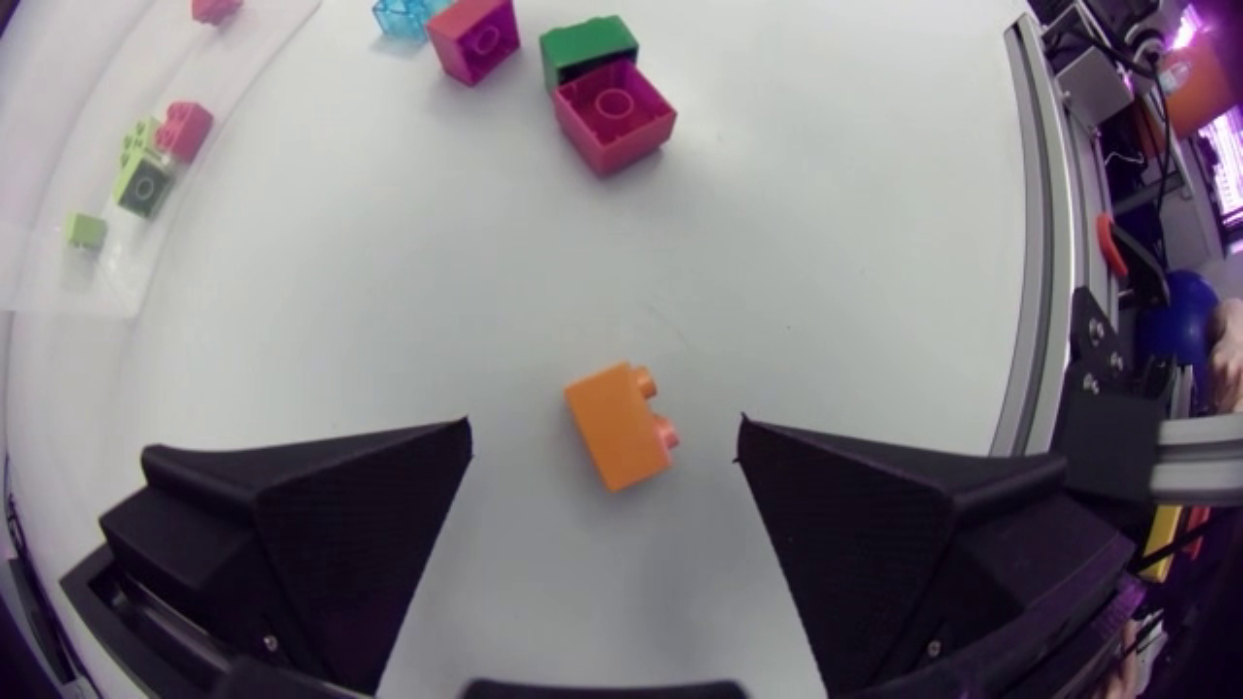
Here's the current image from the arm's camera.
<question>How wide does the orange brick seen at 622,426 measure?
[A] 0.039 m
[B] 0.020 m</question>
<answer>[B]</answer>
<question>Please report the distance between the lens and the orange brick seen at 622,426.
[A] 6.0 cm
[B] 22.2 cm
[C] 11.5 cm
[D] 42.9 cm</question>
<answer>[C]</answer>
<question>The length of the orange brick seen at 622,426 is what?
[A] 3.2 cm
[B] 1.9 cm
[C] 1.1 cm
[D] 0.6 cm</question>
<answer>[A]</answer>
